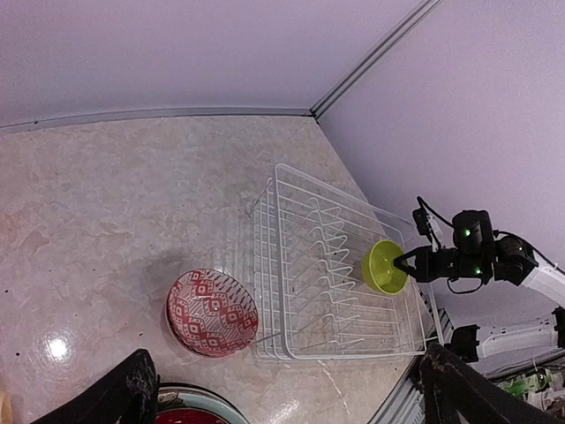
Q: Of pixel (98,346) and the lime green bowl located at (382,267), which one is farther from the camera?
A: the lime green bowl located at (382,267)
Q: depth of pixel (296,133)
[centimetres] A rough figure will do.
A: about 81 cm
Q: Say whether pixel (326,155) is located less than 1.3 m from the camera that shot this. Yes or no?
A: yes
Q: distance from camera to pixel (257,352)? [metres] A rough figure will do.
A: about 0.44 m
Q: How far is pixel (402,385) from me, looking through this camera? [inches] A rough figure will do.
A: about 23 in
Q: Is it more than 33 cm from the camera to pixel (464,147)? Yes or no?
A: yes
